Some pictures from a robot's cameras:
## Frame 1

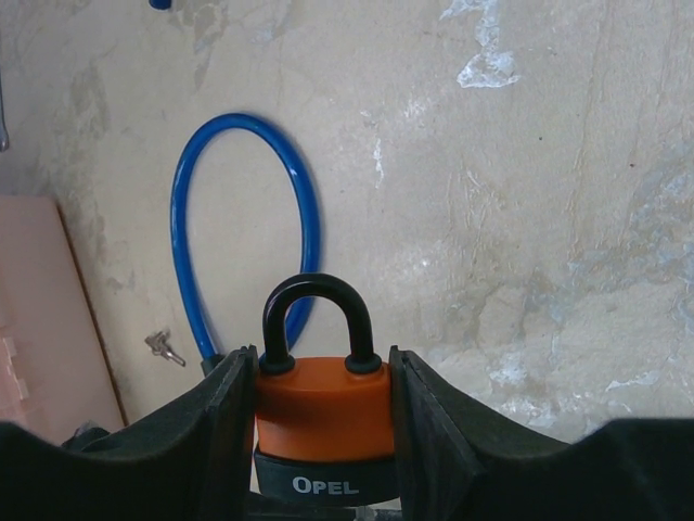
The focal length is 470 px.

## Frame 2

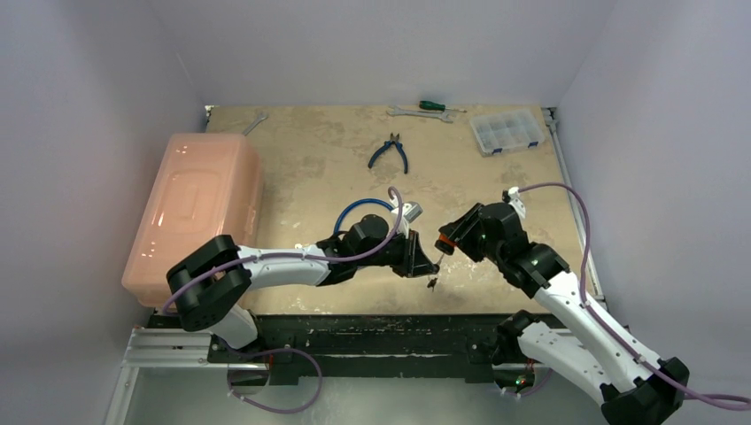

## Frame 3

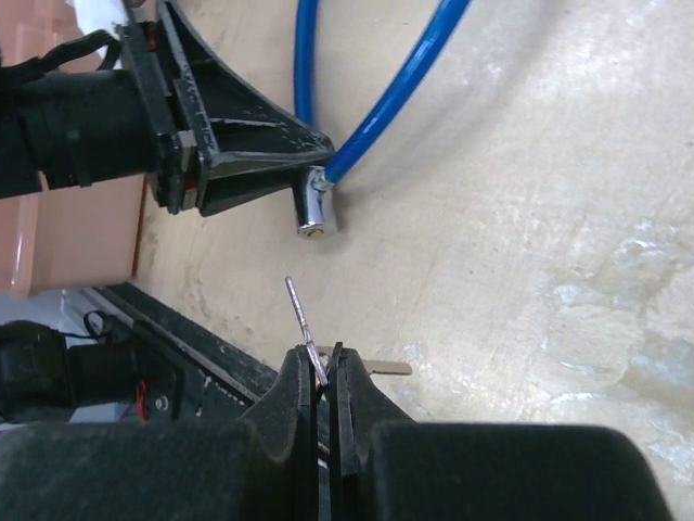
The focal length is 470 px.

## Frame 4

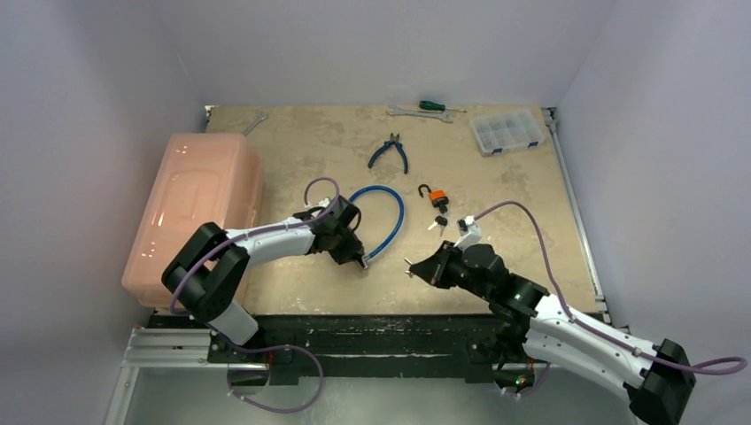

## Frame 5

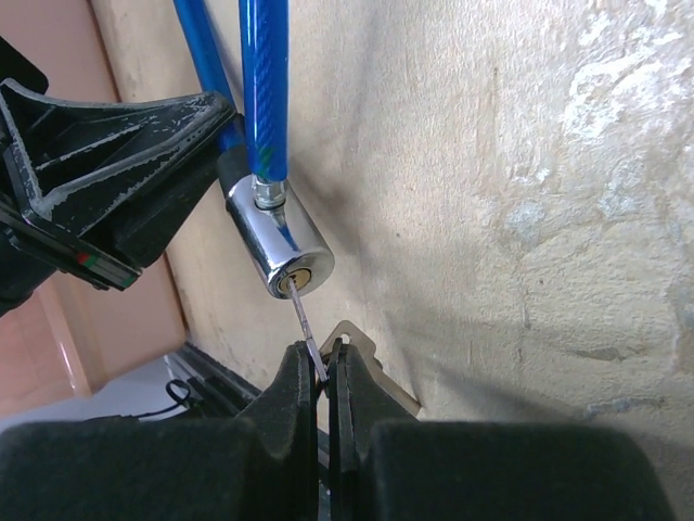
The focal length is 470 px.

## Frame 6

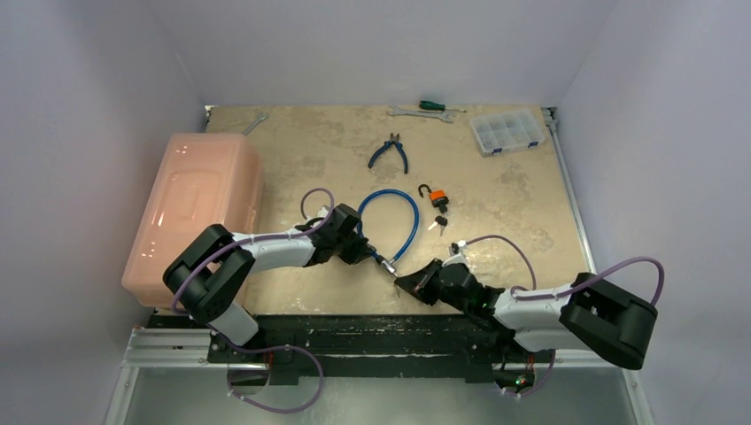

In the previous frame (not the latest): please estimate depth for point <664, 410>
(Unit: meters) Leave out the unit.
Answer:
0.092
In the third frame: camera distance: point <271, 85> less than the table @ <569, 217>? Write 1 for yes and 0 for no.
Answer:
0
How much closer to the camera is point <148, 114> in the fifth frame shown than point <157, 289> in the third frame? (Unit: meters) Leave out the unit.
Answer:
0.286
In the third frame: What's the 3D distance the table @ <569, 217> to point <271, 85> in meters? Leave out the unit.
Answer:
0.245
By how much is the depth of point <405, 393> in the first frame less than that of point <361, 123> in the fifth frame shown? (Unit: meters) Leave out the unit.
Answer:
0.029
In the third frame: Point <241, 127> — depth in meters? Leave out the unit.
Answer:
0.258
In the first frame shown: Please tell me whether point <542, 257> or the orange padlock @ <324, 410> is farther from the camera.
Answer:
point <542, 257>
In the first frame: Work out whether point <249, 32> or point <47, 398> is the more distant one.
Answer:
point <47, 398>
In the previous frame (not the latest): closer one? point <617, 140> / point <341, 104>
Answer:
point <617, 140>
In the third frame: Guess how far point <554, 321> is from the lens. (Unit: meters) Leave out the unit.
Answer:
0.208
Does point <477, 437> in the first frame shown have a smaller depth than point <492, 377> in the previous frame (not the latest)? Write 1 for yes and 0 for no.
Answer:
1
